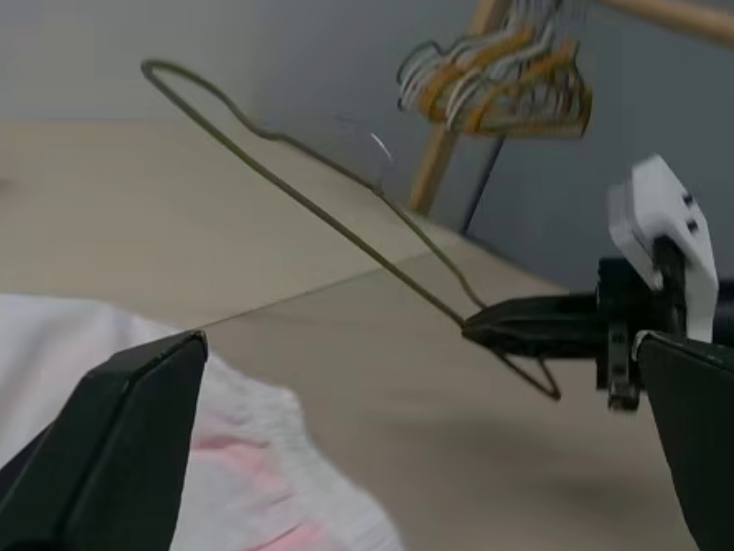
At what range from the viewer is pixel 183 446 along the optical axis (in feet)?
0.299

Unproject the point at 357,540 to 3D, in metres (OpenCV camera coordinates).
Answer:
(-0.005, 0.126, 0.301)

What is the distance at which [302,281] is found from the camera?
21.91 inches

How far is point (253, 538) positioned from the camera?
282 mm

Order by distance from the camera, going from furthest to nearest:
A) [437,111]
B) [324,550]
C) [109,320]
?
[437,111]
[109,320]
[324,550]

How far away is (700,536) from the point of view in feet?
0.279

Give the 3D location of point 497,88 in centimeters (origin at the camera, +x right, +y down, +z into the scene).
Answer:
(15.2, -21.8, 77.2)

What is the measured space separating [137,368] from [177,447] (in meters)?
0.015

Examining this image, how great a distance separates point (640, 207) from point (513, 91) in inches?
21.47

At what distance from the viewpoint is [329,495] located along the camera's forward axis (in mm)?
321

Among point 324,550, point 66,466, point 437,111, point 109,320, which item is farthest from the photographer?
point 437,111

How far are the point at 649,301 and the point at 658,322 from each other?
1.1cm

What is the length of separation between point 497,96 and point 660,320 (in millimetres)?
525

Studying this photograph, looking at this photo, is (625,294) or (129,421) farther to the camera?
(625,294)

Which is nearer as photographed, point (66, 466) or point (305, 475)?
point (66, 466)

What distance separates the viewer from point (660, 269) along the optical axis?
0.291 m

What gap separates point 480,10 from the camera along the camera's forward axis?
2.752 ft

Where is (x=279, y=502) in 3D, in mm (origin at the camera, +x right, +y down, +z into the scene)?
(-42, 110, 306)

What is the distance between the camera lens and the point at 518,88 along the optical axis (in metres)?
0.789

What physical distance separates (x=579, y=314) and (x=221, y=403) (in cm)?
19.8

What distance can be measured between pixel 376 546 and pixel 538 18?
712 mm

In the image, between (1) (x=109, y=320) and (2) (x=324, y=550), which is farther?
(1) (x=109, y=320)

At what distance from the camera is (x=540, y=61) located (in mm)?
808
